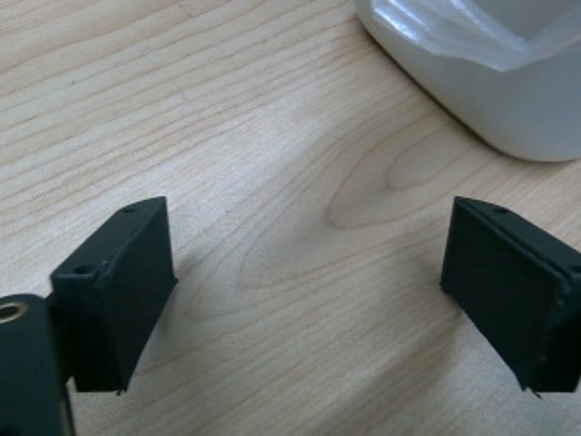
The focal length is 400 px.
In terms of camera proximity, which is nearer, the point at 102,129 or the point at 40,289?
the point at 40,289

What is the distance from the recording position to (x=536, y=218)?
0.116 m

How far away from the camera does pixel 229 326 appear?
0.324ft

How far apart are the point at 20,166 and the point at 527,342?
13.8cm

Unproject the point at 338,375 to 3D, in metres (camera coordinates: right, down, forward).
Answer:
(0.011, 0.038, 0.095)

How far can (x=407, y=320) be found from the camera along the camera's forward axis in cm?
10.1

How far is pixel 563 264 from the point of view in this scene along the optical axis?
65 millimetres

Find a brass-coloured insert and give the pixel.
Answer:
[6,315]

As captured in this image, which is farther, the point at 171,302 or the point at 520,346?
the point at 171,302

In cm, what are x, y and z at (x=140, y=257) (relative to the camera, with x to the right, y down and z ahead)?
(-2.8, 0.7, 7.4)

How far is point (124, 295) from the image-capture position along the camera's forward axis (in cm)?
6.7

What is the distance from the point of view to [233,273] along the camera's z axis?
0.105m

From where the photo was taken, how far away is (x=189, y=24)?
0.149 meters

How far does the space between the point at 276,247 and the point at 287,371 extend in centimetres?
3.2

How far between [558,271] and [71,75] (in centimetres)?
15.1

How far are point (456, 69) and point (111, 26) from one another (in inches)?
4.92

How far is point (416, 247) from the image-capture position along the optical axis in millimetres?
110
